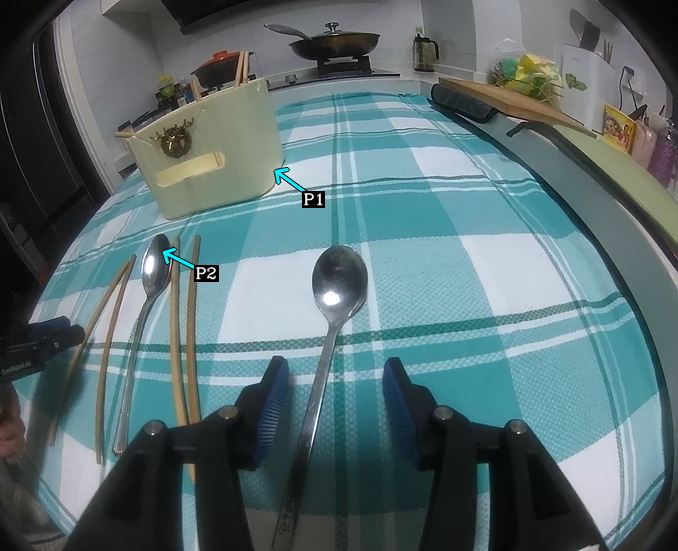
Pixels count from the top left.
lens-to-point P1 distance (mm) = 282
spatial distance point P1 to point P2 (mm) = 161
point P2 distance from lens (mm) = 201
